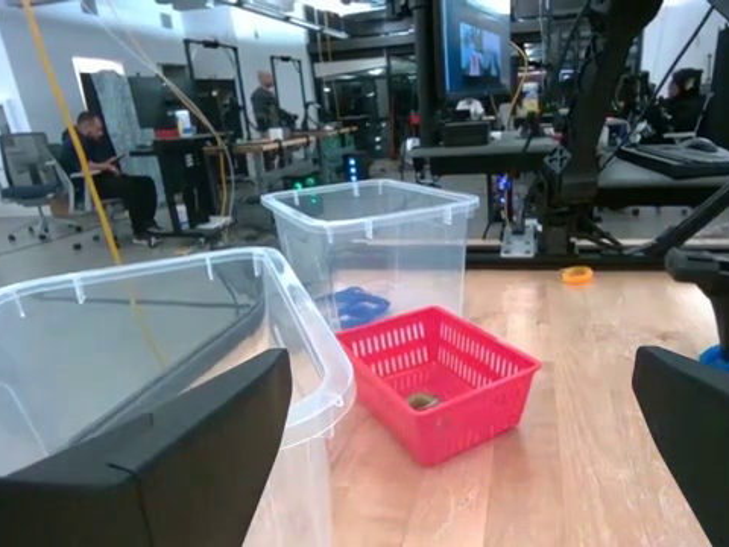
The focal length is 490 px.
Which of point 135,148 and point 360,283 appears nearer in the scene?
point 360,283

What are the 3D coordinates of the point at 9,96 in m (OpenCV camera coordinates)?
(-2.820, -1.416, 4.213)

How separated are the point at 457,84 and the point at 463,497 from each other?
3.185 ft

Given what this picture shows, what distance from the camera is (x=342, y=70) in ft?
14.883

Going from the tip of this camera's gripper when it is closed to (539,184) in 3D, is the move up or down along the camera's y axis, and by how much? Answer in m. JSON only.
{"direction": "up", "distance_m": 0.148}

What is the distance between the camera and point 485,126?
3.439 feet

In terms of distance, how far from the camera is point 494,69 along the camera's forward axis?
47.98 inches

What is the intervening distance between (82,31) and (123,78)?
0.818 meters

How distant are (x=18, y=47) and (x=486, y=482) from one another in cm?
510.5

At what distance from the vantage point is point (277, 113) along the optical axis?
4242 mm

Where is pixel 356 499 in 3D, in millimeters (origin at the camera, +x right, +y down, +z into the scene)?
(-5, 146, 318)

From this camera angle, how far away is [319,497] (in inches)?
8.73

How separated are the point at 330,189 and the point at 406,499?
430 millimetres

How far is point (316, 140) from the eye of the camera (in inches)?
162.72

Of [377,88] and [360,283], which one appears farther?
[377,88]

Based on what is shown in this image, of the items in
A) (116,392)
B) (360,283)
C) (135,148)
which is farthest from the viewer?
(135,148)

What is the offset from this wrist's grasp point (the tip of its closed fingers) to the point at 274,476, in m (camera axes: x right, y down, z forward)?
(-0.057, 0.061, 0.092)

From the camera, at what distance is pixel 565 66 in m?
0.642

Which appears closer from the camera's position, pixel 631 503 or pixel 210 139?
pixel 631 503

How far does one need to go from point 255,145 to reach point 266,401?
357.1cm

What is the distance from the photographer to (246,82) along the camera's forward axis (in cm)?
460.2

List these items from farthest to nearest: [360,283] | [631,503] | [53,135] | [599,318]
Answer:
[53,135] → [599,318] → [360,283] → [631,503]

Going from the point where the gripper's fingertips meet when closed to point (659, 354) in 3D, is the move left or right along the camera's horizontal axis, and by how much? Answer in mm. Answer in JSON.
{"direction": "right", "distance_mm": 38}

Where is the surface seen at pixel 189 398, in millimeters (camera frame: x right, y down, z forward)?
(-28, 20, 83)

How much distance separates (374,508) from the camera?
1.013ft

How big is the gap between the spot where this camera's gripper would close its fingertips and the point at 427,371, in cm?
35.3

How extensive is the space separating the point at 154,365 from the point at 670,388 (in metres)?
0.375
